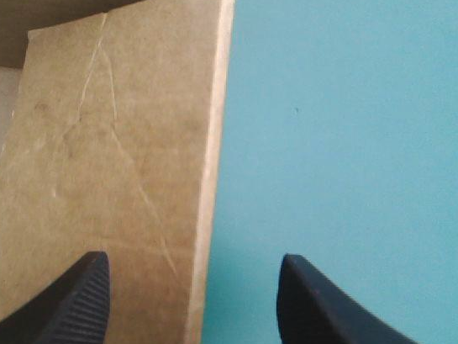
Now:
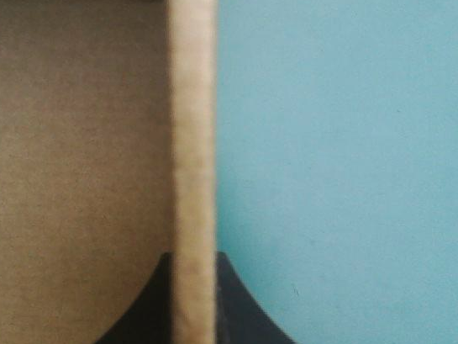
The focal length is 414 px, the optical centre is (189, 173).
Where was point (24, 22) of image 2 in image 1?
out of view
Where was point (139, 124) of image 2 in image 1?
out of view
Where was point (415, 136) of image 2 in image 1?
[300, 145]
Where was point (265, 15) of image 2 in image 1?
out of view
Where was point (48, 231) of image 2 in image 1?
out of view
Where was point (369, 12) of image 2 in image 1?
out of view
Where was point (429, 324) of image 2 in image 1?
out of view
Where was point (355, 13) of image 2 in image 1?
out of view
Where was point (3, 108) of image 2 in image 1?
out of view
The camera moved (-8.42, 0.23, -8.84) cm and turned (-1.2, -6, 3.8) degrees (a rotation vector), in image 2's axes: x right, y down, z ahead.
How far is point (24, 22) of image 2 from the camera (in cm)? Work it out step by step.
In image 1: out of view, so can't triangulate
Depth by eye ≈ 15.3 cm
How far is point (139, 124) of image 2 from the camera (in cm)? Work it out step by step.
In image 1: out of view, so can't triangulate
Depth by eye ≈ 15.6 cm
